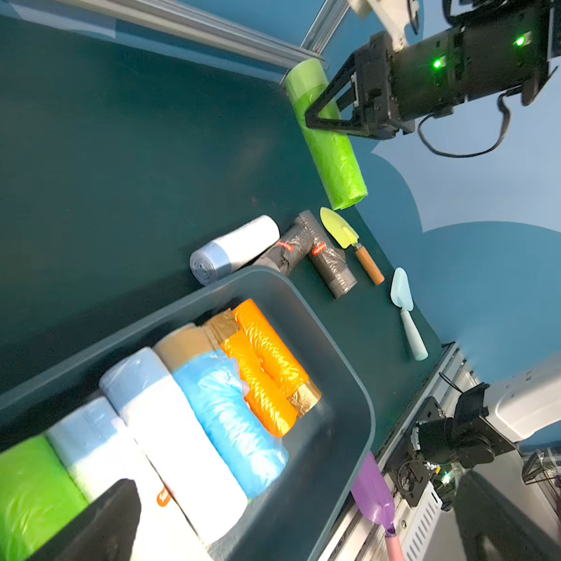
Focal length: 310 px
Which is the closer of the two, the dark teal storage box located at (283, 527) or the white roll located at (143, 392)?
Measured from the camera, the closer of the dark teal storage box located at (283, 527) and the white roll located at (143, 392) is the white roll.
